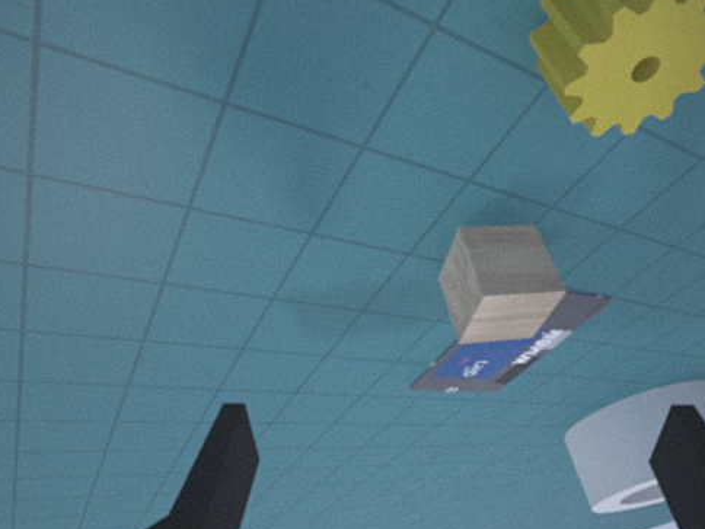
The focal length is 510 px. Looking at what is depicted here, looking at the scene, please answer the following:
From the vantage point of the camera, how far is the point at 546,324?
209 mm

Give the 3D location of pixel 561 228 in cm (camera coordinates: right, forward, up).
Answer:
(6.8, 16.0, 1.2)

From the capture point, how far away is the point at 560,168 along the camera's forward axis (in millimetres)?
138

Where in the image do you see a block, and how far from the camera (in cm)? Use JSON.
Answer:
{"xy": [498, 283], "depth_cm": 14.0}

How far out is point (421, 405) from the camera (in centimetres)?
26.1

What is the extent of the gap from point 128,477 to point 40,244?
182 mm

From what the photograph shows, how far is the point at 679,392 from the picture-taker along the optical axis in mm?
297

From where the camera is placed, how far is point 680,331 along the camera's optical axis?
9.42 inches

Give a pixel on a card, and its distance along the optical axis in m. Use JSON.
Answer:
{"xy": [507, 356], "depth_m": 0.228}

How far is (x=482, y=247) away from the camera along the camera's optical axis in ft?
0.485

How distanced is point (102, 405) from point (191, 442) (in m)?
0.056

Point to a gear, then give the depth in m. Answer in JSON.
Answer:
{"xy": [628, 35], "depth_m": 0.086}

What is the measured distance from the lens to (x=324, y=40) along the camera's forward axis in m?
0.102

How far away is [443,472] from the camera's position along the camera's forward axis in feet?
1.221

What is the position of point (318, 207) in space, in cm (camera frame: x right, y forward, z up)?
(-0.8, 13.8, 1.5)
